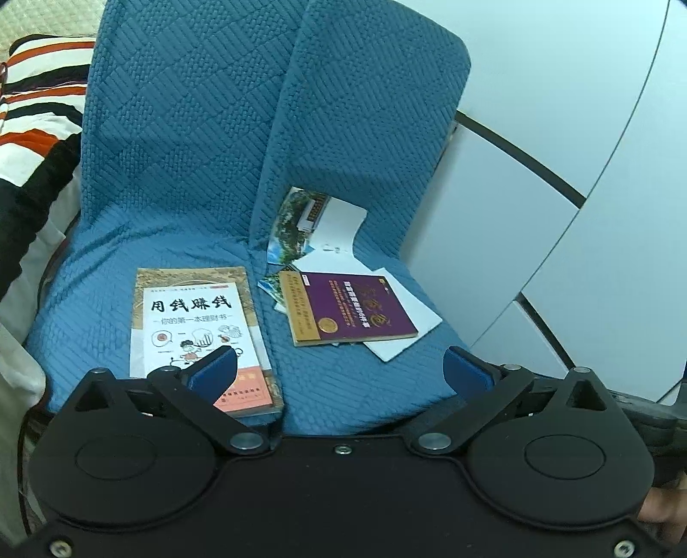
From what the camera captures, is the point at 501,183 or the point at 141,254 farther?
the point at 501,183

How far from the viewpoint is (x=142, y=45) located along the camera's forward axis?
14.31 inches

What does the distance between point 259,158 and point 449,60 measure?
425 millimetres

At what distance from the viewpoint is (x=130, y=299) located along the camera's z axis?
42.3 cm

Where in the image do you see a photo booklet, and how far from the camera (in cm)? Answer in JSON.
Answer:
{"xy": [309, 222], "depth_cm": 66.1}

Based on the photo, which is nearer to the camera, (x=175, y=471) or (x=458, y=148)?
(x=175, y=471)

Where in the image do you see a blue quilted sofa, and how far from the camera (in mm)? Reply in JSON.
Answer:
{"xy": [180, 150], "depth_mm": 499}

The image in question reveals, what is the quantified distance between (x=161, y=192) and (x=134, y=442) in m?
0.603

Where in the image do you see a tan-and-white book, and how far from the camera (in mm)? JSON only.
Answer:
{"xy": [197, 318], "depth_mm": 422}

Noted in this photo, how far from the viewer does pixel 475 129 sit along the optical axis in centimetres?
64.6

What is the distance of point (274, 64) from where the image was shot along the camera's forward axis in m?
0.455

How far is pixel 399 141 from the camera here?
60.1 centimetres

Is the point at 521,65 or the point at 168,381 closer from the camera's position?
the point at 168,381

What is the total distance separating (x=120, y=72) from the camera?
37.0 centimetres

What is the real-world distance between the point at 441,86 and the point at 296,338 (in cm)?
55.1

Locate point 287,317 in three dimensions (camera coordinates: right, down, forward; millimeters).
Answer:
(-86, 76, 522)

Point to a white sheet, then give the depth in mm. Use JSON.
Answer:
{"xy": [412, 318], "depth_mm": 609}

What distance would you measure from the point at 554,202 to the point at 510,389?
596 mm

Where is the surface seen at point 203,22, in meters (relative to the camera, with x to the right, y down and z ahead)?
(-0.225, -0.411, 0.374)

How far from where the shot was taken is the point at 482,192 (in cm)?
65.4

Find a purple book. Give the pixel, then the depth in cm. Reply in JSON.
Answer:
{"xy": [347, 309], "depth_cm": 55.2}

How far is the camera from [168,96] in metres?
0.433
